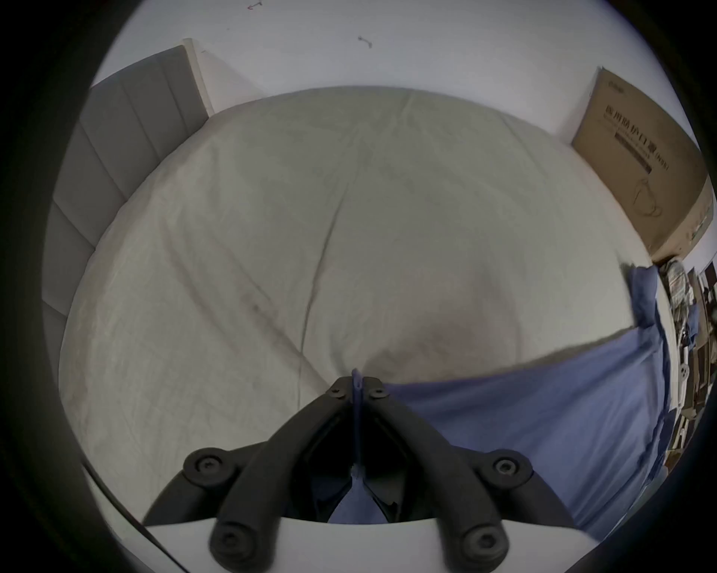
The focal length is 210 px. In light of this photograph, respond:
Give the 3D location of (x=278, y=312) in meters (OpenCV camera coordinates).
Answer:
(-0.064, 0.020, 0.160)

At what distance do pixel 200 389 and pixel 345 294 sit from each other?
146 mm

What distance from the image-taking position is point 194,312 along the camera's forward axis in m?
0.158

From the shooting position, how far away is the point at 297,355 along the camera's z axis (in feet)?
0.476

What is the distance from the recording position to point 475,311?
160mm

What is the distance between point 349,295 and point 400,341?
53mm

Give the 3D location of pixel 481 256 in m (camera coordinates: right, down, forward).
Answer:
(0.120, -0.030, 0.185)

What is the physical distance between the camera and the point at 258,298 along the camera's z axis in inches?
6.49

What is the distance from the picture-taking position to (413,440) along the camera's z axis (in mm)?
57

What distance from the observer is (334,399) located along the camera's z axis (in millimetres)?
83

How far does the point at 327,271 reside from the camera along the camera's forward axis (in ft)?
0.579

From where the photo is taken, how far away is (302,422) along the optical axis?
0.065 meters

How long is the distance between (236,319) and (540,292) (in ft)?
0.949

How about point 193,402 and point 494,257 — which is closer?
point 193,402

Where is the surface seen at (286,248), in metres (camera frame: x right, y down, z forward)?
(-0.067, -0.036, 0.187)

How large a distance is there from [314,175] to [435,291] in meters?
0.199

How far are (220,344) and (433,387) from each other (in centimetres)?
16.9

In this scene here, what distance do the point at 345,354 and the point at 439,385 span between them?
7.3 cm

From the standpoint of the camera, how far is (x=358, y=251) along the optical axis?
0.185 metres

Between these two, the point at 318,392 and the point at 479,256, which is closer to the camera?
the point at 318,392

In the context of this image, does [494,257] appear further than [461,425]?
Yes
